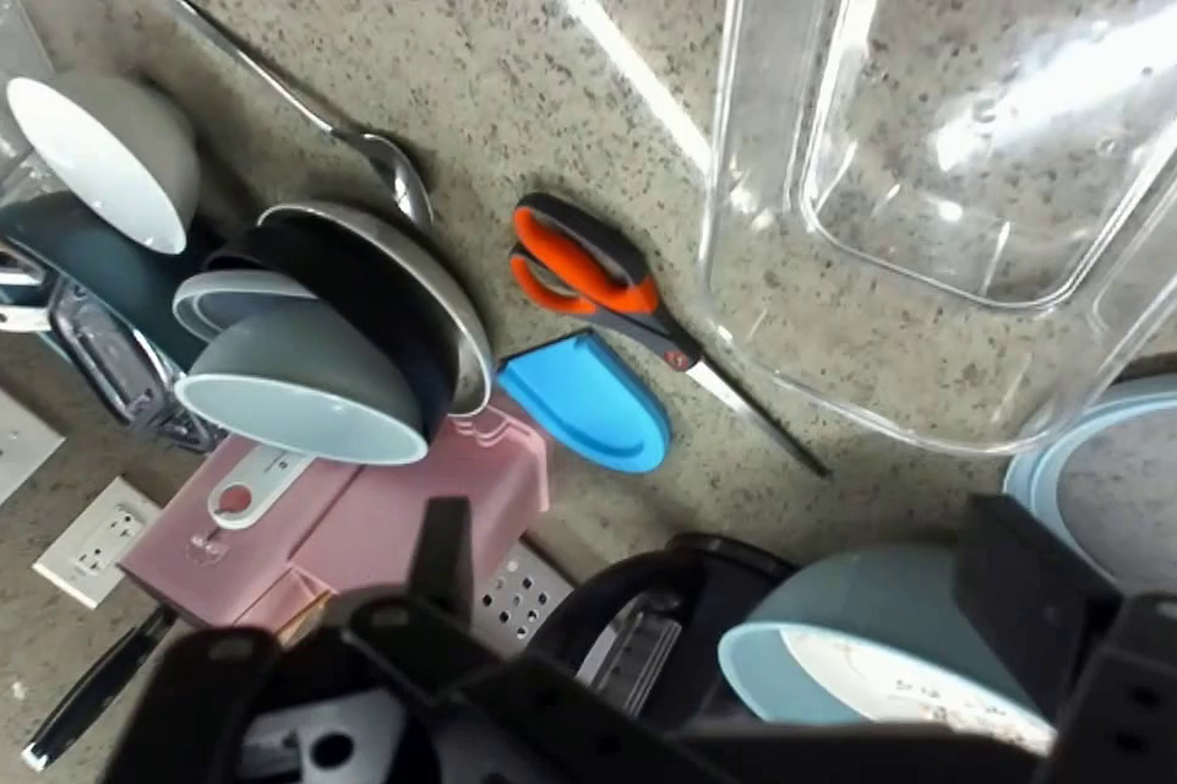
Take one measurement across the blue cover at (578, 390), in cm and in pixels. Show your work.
Actual size ≈ 10.0 cm
Endpoints: (537, 348), (655, 467)
Apparent size = √((655 - 537)² + (467 - 348)²) = 168 px
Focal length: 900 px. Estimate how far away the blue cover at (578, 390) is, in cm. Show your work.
Depth = focal length × actual size / apparent size = 900 × 10.0 / 168 = 53.6 cm
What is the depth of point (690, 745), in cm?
9.5
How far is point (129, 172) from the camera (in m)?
0.520
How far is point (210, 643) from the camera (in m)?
0.106
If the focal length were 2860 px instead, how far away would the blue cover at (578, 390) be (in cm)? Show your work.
Depth = focal length × actual size / apparent size = 2860 × 10.0 / 168 = 170.2 cm
